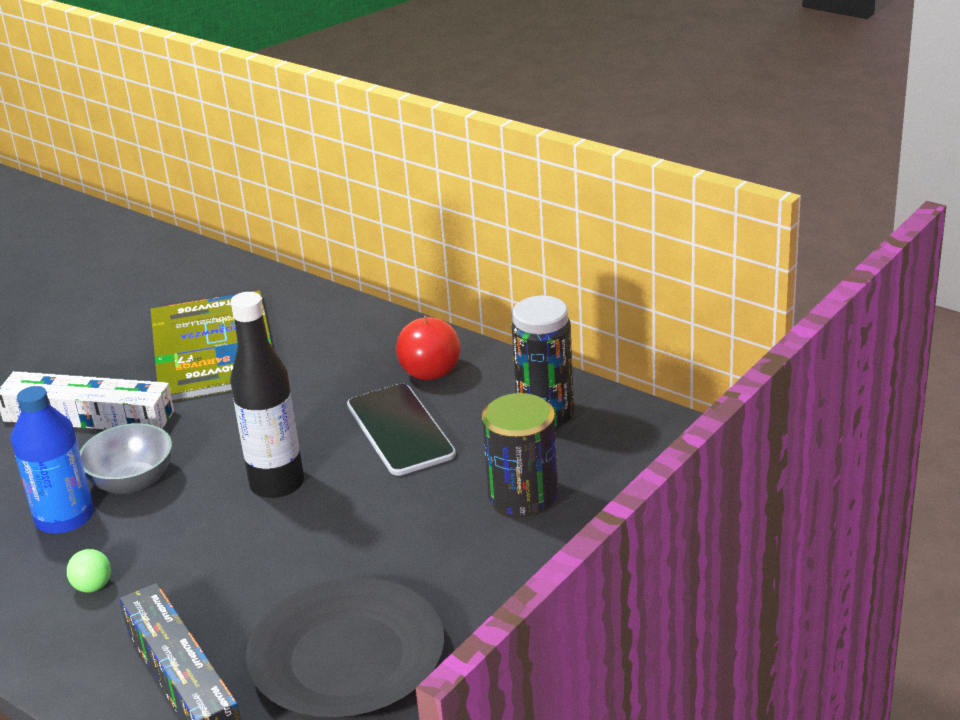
In the real scene, the can at (520, 454) and the bottle at (263, 405) are separated by 0.27 m, point to point.
The estimated depth of the can at (520, 454) from the camera is 1.59 m.
Of point (660, 718) and the bottle at (263, 405), the one farther from the camera is the bottle at (263, 405).
The image puts the box at (93, 399) at a depth of 1.80 m.
Measured from the camera, point (914, 602) is 2.40 m away.
